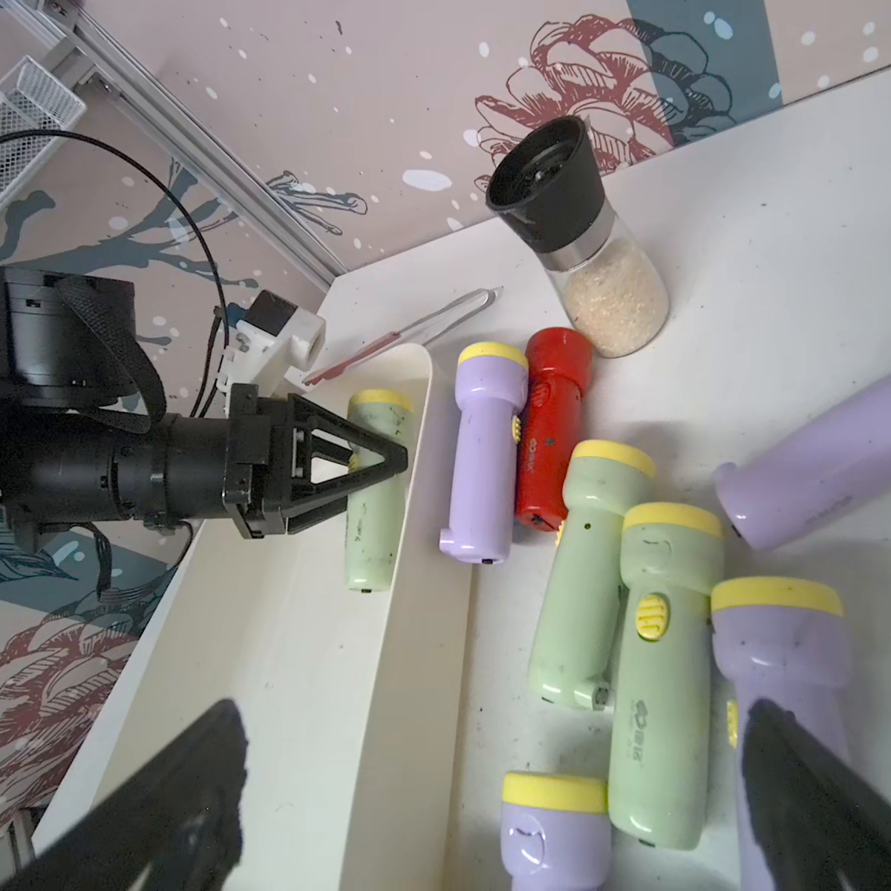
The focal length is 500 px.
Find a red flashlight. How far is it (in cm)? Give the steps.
Pixel: (559, 350)
Edges: (522, 427), (580, 431)
Size in pixels = sqrt((580 - 522)^2 + (431 - 427)^2) = 58 px
True size ≈ 3.5 cm
Depth = focal length * true size / size in pixels = 500 * 3.5 / 58 = 30.2 cm
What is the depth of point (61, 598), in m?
0.578
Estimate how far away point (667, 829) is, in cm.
17.6
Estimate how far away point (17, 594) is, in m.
0.551
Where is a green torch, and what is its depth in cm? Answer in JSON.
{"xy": [673, 536], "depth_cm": 21.8}
